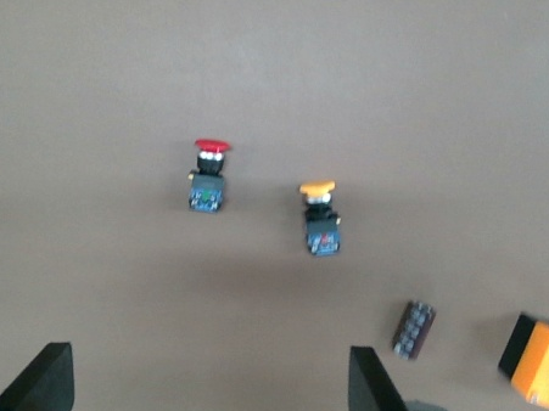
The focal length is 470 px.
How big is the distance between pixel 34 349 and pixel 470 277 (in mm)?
534

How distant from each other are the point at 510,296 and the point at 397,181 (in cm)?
19.5

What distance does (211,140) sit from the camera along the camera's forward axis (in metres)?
0.53

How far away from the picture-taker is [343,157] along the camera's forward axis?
1.770ft

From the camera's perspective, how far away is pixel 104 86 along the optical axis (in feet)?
1.70

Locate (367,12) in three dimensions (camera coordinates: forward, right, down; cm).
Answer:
(51.2, 10.1, -21.1)

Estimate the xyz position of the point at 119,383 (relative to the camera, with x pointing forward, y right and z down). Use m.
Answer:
(0.581, -0.192, 0.221)

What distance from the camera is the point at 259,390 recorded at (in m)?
0.59

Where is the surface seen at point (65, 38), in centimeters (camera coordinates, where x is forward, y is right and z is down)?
(50.6, -23.5, -18.8)

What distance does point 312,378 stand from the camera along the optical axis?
58.7 cm

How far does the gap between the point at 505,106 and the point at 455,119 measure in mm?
57

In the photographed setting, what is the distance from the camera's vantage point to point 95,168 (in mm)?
533

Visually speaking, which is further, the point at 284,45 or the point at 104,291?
the point at 104,291

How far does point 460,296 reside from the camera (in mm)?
573

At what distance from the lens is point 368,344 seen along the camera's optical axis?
58.0cm

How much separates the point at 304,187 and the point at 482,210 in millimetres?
209

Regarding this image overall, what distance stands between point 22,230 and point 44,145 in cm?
10.7

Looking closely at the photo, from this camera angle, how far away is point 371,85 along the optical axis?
526 mm

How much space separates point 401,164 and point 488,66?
0.14m

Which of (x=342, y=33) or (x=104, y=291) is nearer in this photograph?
(x=342, y=33)

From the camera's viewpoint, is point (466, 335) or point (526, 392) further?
point (466, 335)
